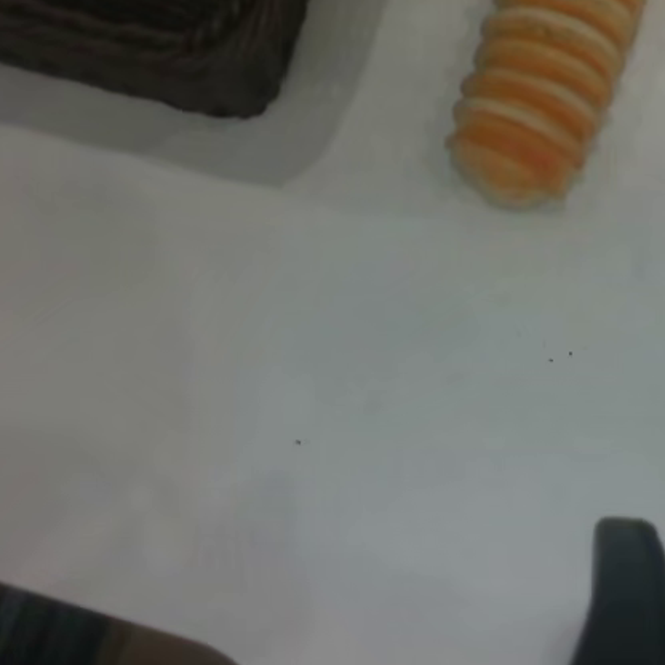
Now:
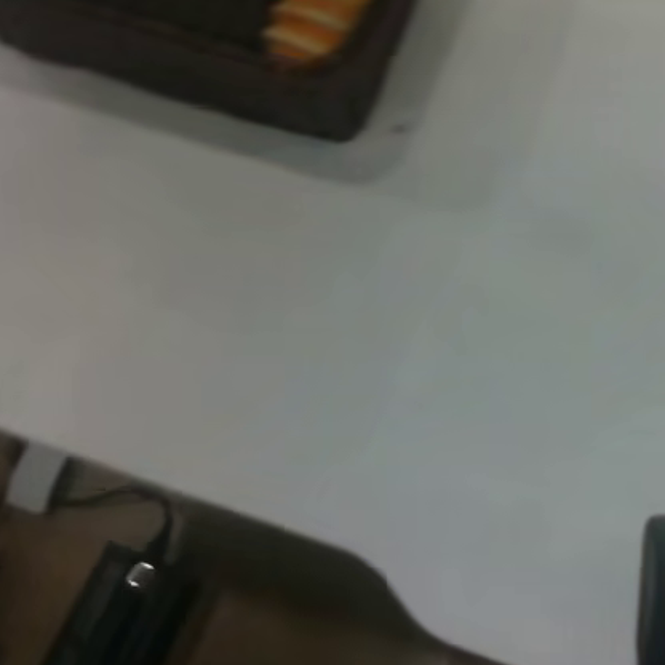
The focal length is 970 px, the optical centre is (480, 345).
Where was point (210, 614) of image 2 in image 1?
hidden
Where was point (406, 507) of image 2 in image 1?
[274, 576]
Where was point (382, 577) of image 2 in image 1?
out of view
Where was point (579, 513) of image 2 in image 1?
[493, 570]
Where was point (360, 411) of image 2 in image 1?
[210, 454]
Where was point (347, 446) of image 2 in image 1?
[195, 501]
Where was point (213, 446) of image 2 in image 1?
[22, 511]
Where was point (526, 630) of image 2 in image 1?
out of view
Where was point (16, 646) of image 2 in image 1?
out of view
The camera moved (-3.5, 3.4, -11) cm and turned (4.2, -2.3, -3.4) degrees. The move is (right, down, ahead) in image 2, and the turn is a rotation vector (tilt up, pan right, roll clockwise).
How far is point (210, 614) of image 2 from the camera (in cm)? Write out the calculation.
In image 1: hidden, so can't triangulate
Estimated depth ~ 136.3 cm
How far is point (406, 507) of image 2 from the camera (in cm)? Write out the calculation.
In image 1: (274, 576)
Lens distortion: small
Corrected for the turn = (274, 576) rotated by (-4.2, 2.3, 3.4) degrees = (295, 639)
Shift in y = 639 - 507 = 132 px
Pixels from centre = 639 - 345 = 294 px
Depth = (focal length * move down - pixels from centre * move ahead) / shift = (970 * 3.4 - 294 * (-11)) / 132 = (3298 - (-3234)) / 132 = 6532 / 132 = 49.5 cm
